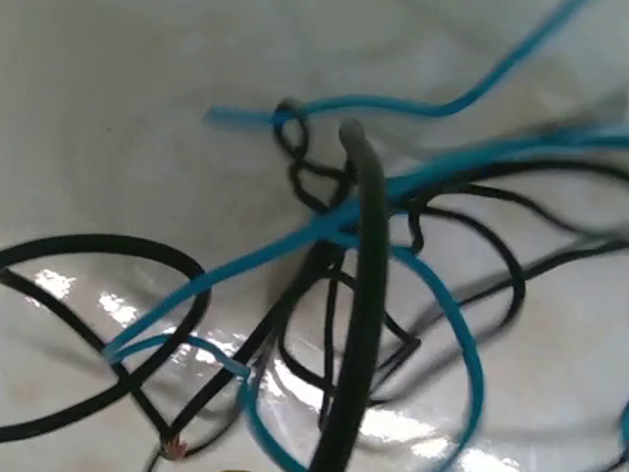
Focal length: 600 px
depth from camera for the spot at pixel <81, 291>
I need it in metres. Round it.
Around 0.12 m.
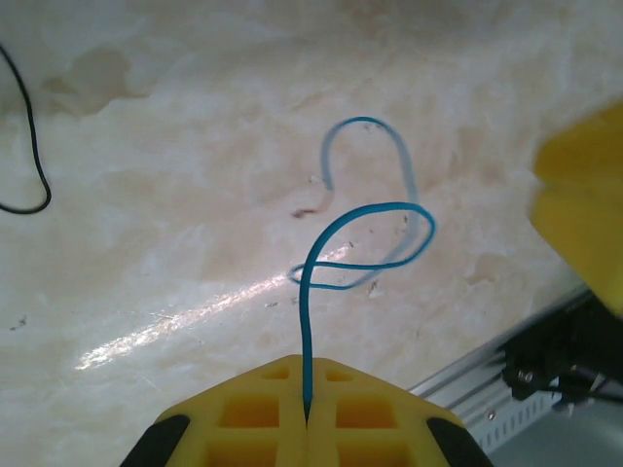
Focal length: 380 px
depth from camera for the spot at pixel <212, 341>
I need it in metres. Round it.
Around 0.24 m.
